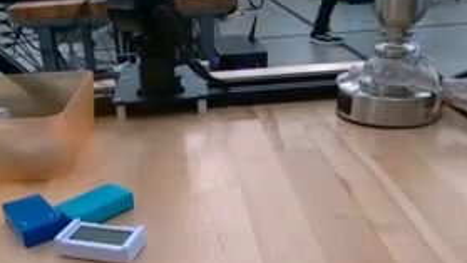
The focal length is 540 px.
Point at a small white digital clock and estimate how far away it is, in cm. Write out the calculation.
Position in the image: (87, 240)
Edge pixels: (56, 237), (142, 246)
Span in the image = sqrt((142 - 56)^2 + (246 - 237)^2) = 86 px
Actual span ≈ 6.9 cm
Depth = focal length * actual span / span in the image = 540 * 6.9 / 86 = 43.3 cm
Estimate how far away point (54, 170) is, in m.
0.554
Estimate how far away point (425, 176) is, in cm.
50.9
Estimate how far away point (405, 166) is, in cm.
53.0
